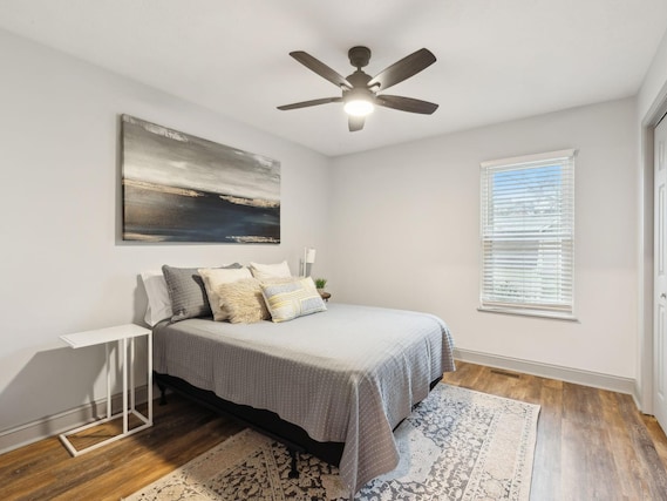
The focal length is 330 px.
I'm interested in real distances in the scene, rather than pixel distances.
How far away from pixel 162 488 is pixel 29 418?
3.86 feet

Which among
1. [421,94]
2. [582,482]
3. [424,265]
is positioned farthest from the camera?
[424,265]

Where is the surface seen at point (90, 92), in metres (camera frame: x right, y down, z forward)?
(-1.76, -1.15, 2.45)

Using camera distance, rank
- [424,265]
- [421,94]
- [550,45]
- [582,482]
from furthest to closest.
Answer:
[424,265] → [421,94] → [550,45] → [582,482]

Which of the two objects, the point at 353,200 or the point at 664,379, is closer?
the point at 664,379

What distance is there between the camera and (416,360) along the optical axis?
2146 millimetres

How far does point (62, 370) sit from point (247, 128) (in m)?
2.64

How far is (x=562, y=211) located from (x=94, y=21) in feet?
12.7

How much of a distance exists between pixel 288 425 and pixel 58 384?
5.64 ft

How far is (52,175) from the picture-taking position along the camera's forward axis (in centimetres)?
228

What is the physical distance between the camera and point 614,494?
5.24 feet

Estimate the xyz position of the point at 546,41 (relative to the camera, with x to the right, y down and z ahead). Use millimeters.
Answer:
(1362, -1329, 2017)

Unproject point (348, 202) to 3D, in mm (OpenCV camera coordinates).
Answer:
(221, -667, 4518)

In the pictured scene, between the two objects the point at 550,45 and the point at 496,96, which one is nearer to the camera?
the point at 550,45

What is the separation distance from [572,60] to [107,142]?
11.3 feet

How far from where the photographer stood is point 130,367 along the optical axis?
2610 mm

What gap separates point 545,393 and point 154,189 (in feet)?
12.3

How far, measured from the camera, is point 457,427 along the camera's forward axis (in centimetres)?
225

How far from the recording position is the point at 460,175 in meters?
3.57

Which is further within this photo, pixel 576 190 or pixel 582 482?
pixel 576 190

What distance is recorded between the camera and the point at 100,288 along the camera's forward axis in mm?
2505

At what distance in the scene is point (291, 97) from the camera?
9.46ft

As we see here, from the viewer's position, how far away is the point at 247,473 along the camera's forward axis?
184cm
